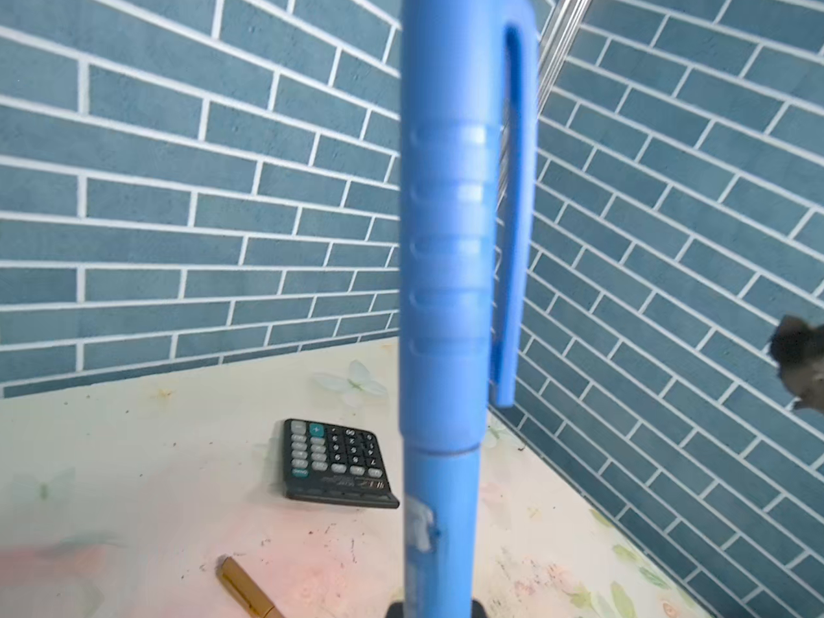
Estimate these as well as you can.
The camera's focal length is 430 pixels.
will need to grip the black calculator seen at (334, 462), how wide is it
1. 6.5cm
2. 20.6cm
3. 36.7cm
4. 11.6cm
4.
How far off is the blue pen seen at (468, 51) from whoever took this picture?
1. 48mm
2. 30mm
1.
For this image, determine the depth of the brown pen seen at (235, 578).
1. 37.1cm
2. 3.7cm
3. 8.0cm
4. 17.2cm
1.
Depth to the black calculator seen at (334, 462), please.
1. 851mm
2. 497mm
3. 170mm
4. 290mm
2.
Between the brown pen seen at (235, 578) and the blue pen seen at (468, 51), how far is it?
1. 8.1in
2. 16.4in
2.
